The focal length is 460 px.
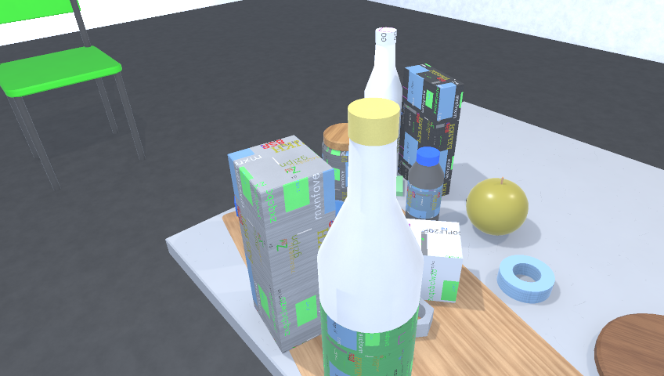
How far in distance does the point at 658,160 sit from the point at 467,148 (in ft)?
5.71

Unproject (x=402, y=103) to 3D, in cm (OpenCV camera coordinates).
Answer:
(10.7, -13.0, 70.2)

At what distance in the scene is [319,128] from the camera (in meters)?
2.43

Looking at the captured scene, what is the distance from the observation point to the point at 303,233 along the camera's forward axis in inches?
16.25

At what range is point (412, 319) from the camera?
0.33 metres

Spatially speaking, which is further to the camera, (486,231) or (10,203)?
(10,203)

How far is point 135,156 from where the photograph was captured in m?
2.23

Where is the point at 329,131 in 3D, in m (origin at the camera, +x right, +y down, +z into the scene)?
(-0.004, -0.083, 0.667)

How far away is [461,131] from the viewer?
88.8 centimetres

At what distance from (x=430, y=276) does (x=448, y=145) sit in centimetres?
22.4

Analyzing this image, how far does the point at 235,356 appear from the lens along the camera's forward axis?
1272 mm

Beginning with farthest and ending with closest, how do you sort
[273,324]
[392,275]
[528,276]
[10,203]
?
[10,203] → [528,276] → [273,324] → [392,275]

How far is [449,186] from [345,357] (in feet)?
1.38

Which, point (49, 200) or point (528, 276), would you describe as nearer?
point (528, 276)

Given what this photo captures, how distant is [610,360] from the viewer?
448 millimetres

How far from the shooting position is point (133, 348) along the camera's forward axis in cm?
130.0

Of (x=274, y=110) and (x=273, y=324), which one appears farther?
(x=274, y=110)

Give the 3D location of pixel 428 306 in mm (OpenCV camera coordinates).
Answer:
(106, 130, 502)

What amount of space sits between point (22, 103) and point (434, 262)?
1.87 m

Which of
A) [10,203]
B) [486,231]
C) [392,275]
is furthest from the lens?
[10,203]

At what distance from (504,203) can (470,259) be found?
0.08 m

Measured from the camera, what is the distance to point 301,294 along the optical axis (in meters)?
0.45

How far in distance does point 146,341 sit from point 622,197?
4.047ft
